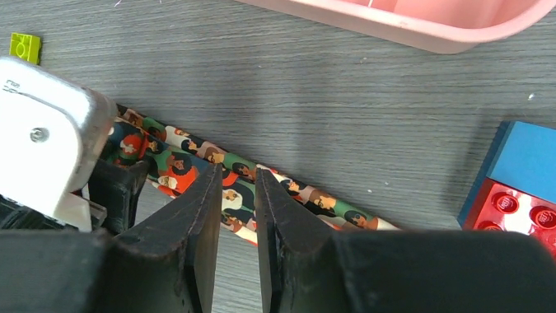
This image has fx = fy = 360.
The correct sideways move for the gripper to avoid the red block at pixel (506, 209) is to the left.
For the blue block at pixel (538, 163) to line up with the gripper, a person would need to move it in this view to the left.
